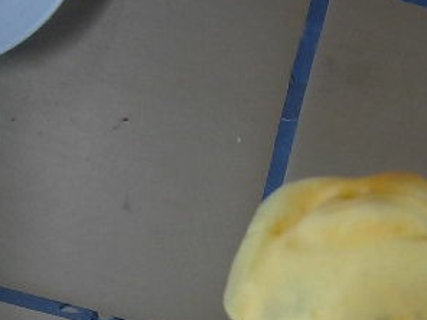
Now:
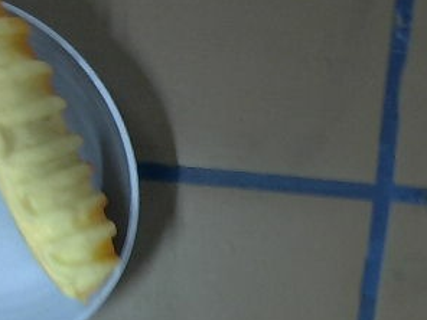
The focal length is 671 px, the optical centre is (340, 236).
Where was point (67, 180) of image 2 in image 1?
out of view
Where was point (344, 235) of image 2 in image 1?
[282, 11]
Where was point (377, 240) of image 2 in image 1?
[314, 21]
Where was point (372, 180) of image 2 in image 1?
out of view
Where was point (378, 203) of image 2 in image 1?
out of view
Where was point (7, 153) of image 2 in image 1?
out of view
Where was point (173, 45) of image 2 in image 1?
out of view
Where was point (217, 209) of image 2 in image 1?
out of view
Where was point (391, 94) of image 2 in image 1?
out of view
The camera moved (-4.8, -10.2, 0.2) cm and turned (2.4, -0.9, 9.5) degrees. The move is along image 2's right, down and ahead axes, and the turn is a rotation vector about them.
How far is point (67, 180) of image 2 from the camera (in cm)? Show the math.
Match in image 1: out of view, so can't triangulate
Depth ≈ 33.2 cm
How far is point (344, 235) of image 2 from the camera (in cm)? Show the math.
Match in image 1: (282, 11)
Lens distortion: small
Without the rotation = (282, 11) rotated by (-2.4, 0.9, -9.5) degrees = (260, 54)
Disparity in y = 54 - 235 = -181 px
Pixels from centre = 54 - 236 = -182 px
Depth = (focal length × move down - pixels from centre × move ahead) / disparity = (671 × (-10.2) - (-182) × 0.2) / (-181) = (-6844.2 - (-36.4)) / (-181) = -6807.8 / (-181) = 37.6 cm
